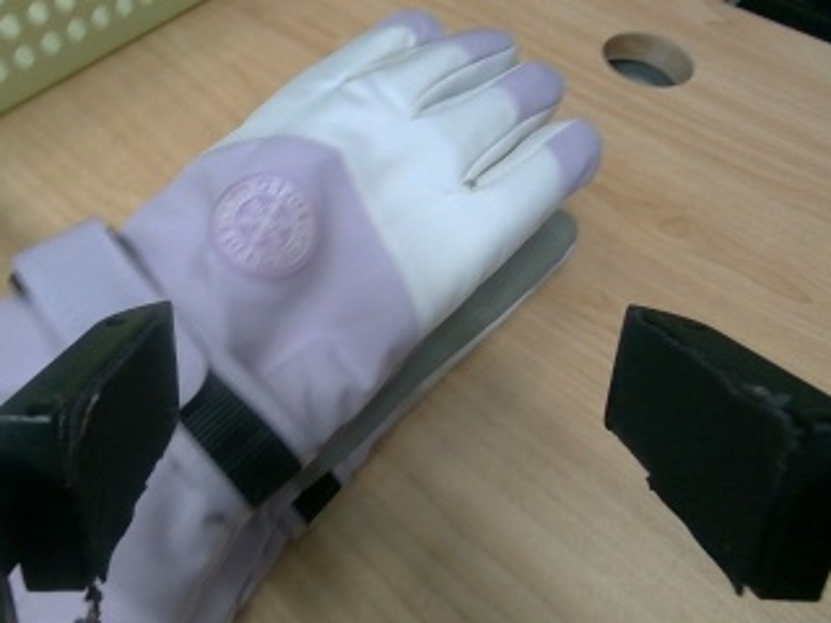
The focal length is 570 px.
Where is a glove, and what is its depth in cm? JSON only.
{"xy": [323, 237], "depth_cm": 15.6}
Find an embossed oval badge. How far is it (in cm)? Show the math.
Pixel: (266, 219)
Edges: (214, 225), (318, 225)
Apparent size = 318 - 214 = 104 px
True size ~ 2.8 cm
Depth = focal length * true size / apparent size = 570 * 2.8 / 104 = 15.3 cm
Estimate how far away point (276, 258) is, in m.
0.150
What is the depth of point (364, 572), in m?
0.178
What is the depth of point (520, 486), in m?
0.192
